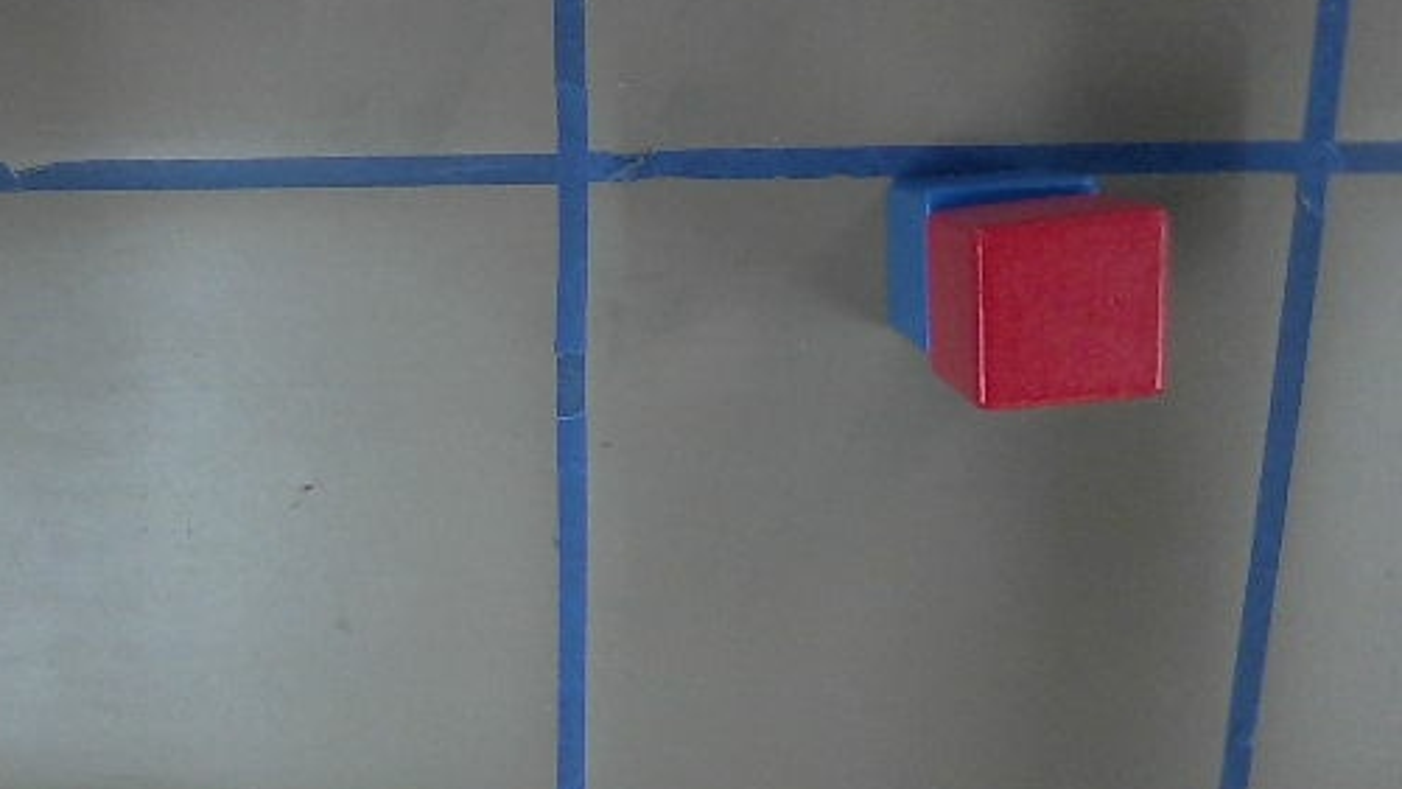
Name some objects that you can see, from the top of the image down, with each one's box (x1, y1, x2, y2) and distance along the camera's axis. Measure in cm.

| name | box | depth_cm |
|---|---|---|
| blue cube | [887, 173, 1100, 350] | 39.1 |
| red cube | [929, 196, 1170, 408] | 33.1 |

